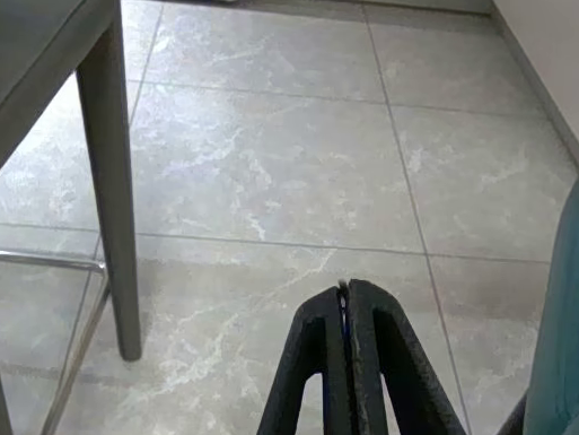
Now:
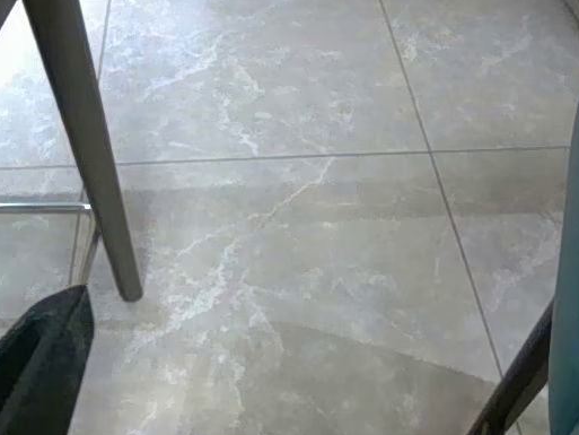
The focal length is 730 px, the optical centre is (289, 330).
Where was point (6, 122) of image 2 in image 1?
[31, 183]
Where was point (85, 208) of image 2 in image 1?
[99, 267]
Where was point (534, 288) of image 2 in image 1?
[514, 389]
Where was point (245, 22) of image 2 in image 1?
[264, 119]
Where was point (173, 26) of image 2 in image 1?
[197, 116]
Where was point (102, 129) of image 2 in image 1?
[128, 193]
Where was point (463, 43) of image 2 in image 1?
[464, 160]
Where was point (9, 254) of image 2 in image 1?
[17, 304]
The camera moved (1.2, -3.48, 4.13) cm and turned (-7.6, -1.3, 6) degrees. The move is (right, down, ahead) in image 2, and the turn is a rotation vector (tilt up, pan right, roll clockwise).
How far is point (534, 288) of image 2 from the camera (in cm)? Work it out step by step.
Same point in image 1: (514, 389)
Lens distortion: small
Without the rotation = (514, 389) rotated by (7.6, 1.3, -6) degrees = (532, 267)
Parallax in y = 267 - 288 = -21 px
Pixels from centre = 267 - 330 = -63 px
Depth = (focal length * move down - pixels from centre * move ahead) / parallax = (730 * (-3.48) - (-63) * 4.13) / (-21) = (-2540.4 - (-260.19)) / (-21) = -2280.21 / (-21) = 108.6 cm
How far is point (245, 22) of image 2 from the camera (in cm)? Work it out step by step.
Same point in image 1: (264, 119)
Lens distortion: small
Without the rotation = (264, 119) rotated by (7.6, 1.3, -6) degrees = (252, 13)
Parallax in y = 13 - 22 = -9 px, too small to triangulate
Depth by eye ≈ 152.0 cm
